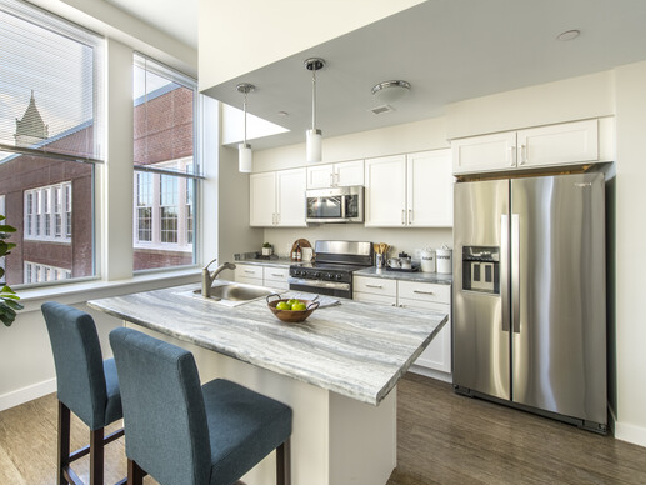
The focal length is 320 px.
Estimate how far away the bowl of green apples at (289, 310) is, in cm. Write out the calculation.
Edge pixels: (266, 300), (319, 305)
Actual size ≈ 25.9 cm
Size in the image = √((319 - 266)² + (305 - 300)²) = 53 px
Distance from the camera = focal length × actual size / size in the image = 320 × 25.9 / 53 = 156.4 cm
